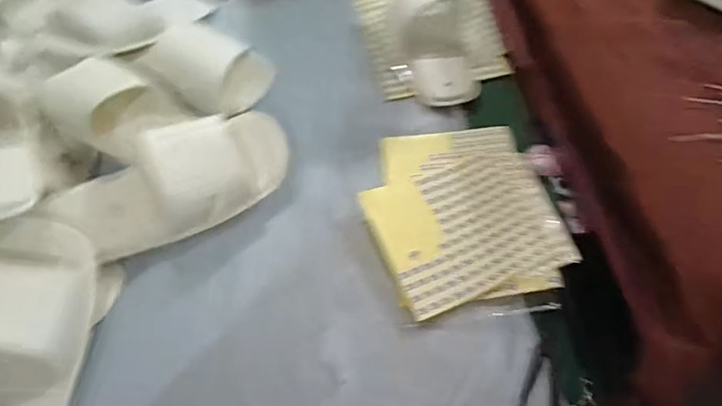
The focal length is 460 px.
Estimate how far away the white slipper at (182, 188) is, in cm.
50.3
